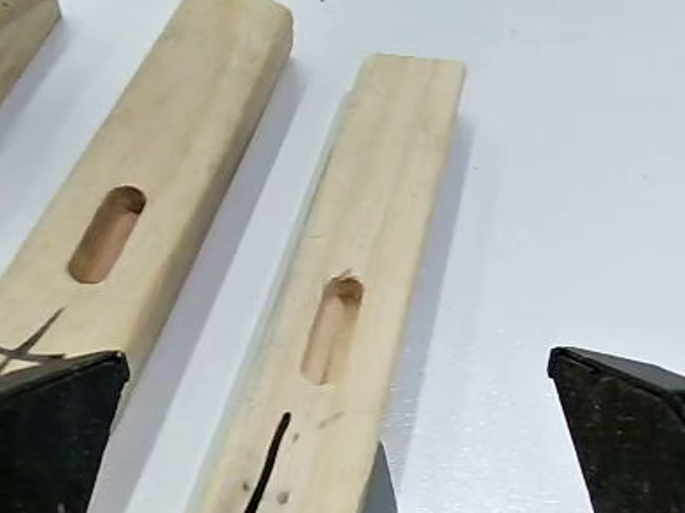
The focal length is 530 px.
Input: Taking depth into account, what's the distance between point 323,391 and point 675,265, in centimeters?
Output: About 14.0cm.
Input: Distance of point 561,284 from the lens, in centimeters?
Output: I'd say 17.9cm.
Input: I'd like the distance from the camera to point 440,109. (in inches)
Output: 7.2in or so.
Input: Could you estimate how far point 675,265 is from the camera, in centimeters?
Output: Around 19.0cm.
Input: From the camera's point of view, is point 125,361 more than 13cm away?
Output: Nope
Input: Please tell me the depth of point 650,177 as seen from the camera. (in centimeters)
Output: Roughly 21.1cm from the viewpoint.
